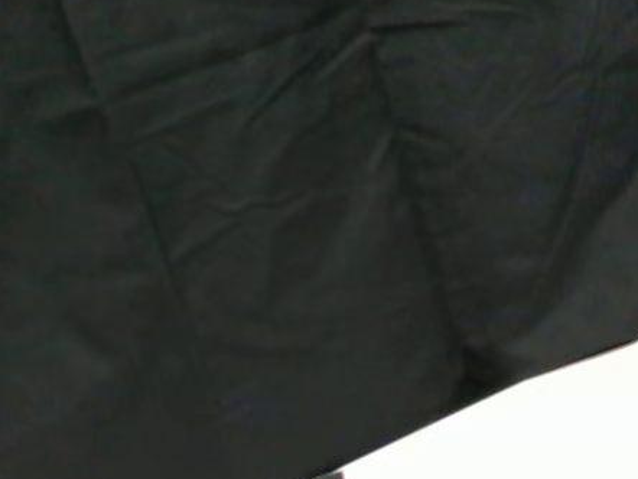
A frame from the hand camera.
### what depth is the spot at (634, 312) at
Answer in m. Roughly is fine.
It's about 0.59m away.

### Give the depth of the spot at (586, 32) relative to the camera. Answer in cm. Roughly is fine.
Roughly 56cm from the viewpoint.

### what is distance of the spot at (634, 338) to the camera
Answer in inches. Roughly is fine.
It's roughly 23in from the lens.

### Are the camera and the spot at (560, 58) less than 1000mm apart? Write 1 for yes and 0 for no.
1

